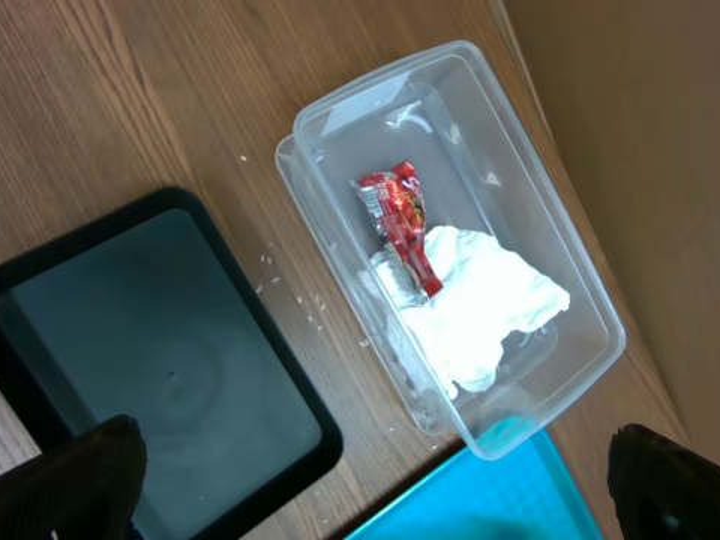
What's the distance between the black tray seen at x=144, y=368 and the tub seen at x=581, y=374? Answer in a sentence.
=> The segment joining the black tray seen at x=144, y=368 and the tub seen at x=581, y=374 has a length of 15 in.
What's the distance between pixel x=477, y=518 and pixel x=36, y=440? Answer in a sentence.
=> The segment joining pixel x=477, y=518 and pixel x=36, y=440 has a length of 16 in.
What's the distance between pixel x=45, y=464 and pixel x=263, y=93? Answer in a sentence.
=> The segment joining pixel x=45, y=464 and pixel x=263, y=93 has a length of 17 in.
